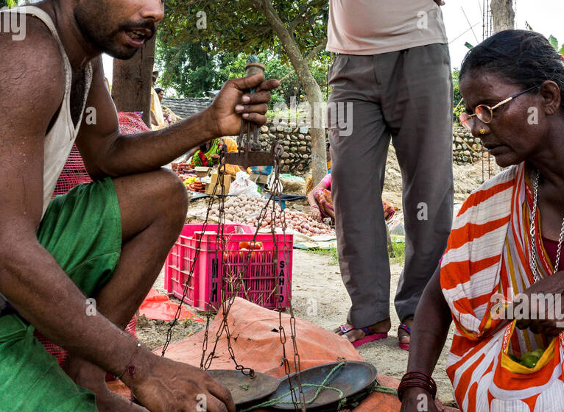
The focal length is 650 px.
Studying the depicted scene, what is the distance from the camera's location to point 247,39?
12.7 m

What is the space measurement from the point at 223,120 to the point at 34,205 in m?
0.63

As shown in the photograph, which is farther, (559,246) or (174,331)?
(174,331)

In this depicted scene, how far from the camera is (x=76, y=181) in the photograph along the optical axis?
9.04 feet

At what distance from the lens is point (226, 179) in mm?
11553

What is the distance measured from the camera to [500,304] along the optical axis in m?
2.06

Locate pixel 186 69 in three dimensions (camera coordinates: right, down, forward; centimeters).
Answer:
(-446, -641, 3039)

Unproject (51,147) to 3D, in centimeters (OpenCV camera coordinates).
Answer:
(-63, -16, 180)

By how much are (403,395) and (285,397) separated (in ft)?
1.89

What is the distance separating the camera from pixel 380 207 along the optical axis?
334 centimetres

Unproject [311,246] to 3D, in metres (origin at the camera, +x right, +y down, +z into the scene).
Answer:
(0.36, 0.47, 7.81)

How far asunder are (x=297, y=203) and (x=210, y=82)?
60.1 ft

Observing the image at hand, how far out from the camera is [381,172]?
3386mm

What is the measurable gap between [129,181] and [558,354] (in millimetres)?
1399

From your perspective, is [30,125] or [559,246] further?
[559,246]

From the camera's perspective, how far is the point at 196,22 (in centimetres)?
1199

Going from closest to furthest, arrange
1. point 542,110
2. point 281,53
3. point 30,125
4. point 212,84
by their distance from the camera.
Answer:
point 30,125
point 542,110
point 281,53
point 212,84

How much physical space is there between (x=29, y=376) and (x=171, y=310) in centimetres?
272

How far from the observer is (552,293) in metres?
1.83

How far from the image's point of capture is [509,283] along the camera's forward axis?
6.89 ft

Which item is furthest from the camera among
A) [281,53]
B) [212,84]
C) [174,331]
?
[212,84]

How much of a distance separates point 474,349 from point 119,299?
1141mm

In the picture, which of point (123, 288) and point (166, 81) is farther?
point (166, 81)
